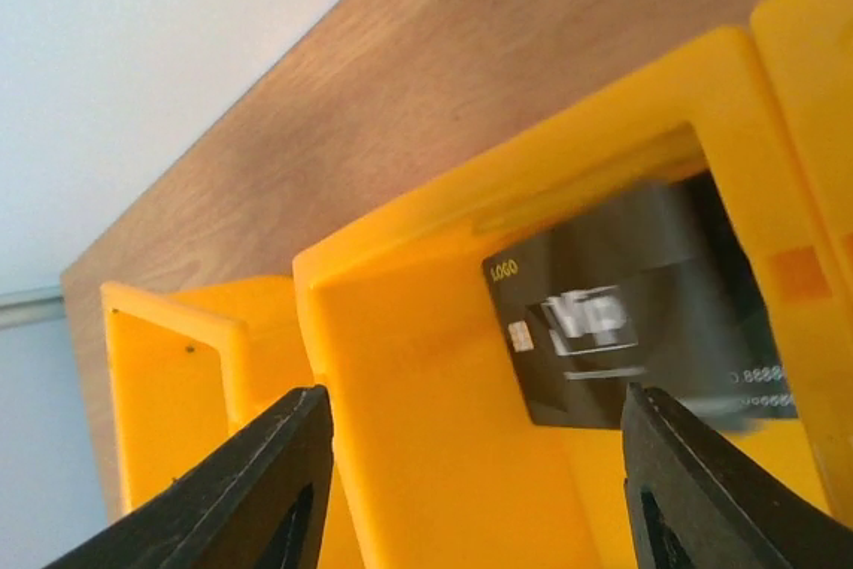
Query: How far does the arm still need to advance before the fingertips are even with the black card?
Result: 5.7 centimeters.
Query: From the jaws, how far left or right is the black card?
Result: Right: 4.1 centimeters.
